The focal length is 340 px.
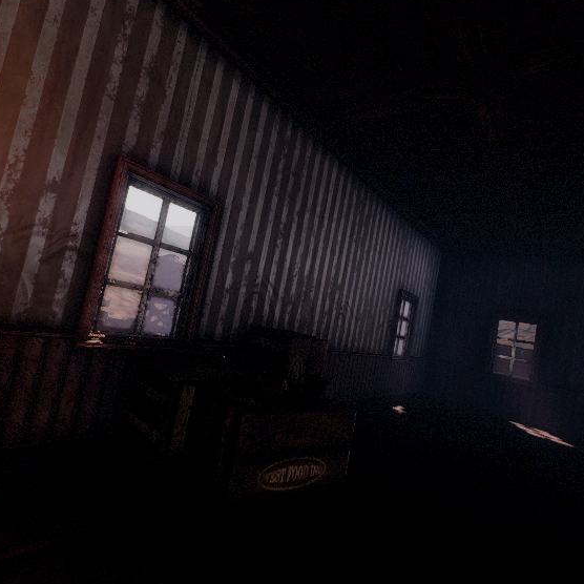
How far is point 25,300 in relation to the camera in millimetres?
2372

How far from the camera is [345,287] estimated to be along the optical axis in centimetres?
561

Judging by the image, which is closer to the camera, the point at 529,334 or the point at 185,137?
the point at 185,137

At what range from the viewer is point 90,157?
2588 millimetres

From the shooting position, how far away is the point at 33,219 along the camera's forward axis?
2354 mm

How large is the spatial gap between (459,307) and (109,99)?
861cm

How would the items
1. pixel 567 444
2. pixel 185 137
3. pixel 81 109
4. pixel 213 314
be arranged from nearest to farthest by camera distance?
1. pixel 81 109
2. pixel 185 137
3. pixel 213 314
4. pixel 567 444

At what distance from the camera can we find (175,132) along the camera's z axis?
3.09m

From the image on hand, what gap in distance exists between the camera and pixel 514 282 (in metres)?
8.07

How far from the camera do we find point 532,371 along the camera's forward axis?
7582 mm

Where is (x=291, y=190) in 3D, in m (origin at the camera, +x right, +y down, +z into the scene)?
(-0.01, -1.33, 4.37)

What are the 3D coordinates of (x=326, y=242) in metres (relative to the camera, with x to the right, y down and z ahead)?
(0.51, -0.76, 5.08)

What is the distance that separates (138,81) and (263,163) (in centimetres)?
152

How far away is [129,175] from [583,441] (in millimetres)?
8649

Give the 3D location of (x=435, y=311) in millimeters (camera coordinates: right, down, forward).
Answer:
(3857, 513, 9090)

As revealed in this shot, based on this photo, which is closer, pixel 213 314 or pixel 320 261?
pixel 213 314

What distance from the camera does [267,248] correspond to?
163 inches

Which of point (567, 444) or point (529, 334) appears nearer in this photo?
point (567, 444)

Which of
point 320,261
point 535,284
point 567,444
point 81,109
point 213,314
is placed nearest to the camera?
point 81,109

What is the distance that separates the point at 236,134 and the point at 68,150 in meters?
1.69

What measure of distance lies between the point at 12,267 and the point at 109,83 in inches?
62.8

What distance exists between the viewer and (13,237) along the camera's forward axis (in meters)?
2.28

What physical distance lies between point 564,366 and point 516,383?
99 centimetres
